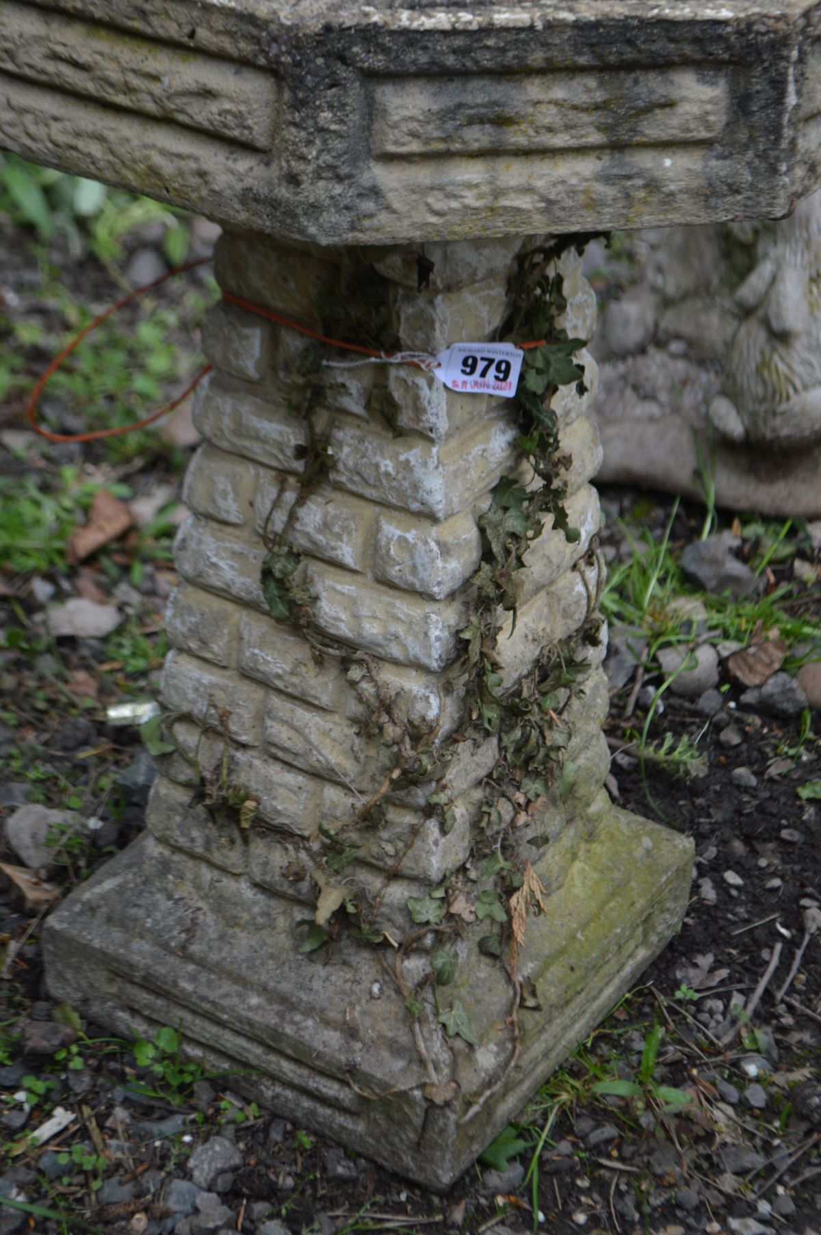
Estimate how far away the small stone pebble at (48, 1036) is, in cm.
240.8
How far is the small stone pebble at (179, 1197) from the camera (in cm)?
217.0
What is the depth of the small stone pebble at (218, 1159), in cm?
222.7
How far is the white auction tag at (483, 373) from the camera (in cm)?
193.1
